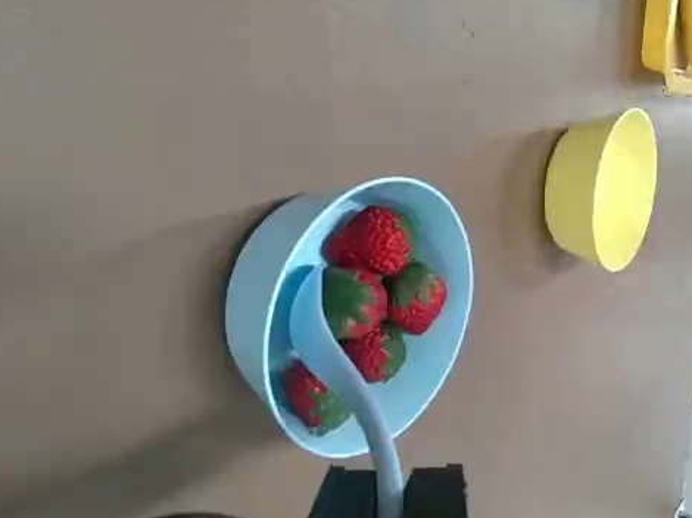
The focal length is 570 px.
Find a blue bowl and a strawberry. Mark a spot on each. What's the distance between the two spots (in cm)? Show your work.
Blue bowl: at (281, 250), depth ≈ 19.8 cm
Strawberry: at (418, 290), depth ≈ 26.1 cm
Gap across the image ≈ 4.8 cm
Depth gap = 26.1 - 19.8 = 6.3 cm
Straight-line distance = √(gap across the image² + depth gap²) = √(4.8² + 6.3²) = 7.9 cm
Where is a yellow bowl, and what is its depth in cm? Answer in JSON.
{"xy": [592, 192], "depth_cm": 38.1}
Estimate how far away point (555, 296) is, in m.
0.468
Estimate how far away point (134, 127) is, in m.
0.192
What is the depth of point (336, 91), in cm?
25.5
